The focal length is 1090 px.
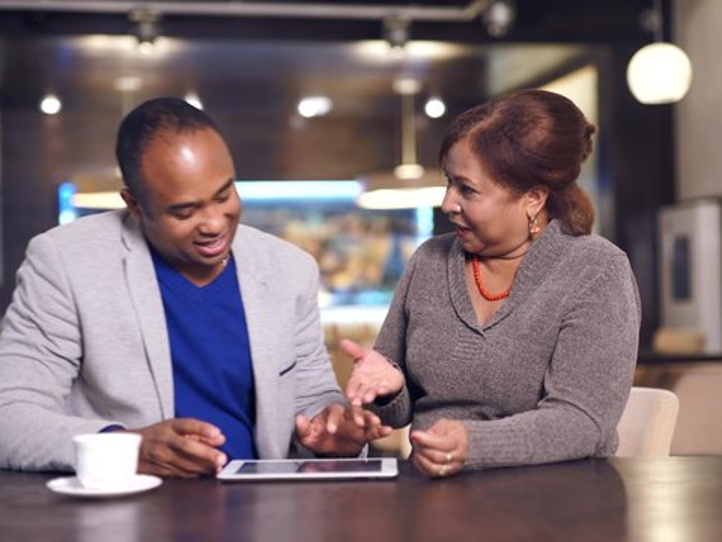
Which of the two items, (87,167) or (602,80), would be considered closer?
(602,80)

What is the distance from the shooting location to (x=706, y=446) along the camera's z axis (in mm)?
4716

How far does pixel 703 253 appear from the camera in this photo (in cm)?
799

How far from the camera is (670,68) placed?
6.42 m

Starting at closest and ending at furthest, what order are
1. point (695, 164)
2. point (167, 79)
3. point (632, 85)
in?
1. point (632, 85)
2. point (695, 164)
3. point (167, 79)

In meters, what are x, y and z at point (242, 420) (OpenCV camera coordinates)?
(-0.22, 0.28, 2.02)

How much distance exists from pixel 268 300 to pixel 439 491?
0.71 meters

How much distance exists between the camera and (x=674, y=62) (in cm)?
643

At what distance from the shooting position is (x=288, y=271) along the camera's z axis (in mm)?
2112

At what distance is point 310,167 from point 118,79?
220 cm

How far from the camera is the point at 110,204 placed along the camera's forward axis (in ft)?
28.4

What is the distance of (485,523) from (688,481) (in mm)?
416

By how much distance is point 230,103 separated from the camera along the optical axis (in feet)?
35.8

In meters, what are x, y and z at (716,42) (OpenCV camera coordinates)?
(2.63, -1.68, 8.01)

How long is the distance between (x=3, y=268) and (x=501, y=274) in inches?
351

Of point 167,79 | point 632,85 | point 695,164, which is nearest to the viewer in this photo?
point 632,85

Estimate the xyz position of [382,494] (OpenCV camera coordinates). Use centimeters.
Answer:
(3, 29, 143)

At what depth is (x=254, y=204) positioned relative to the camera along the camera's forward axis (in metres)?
11.2

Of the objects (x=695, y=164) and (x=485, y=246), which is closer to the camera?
(x=485, y=246)

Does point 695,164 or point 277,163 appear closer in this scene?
point 695,164

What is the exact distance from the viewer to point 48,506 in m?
1.39

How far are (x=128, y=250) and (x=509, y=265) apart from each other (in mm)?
705

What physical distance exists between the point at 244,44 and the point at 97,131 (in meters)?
2.67
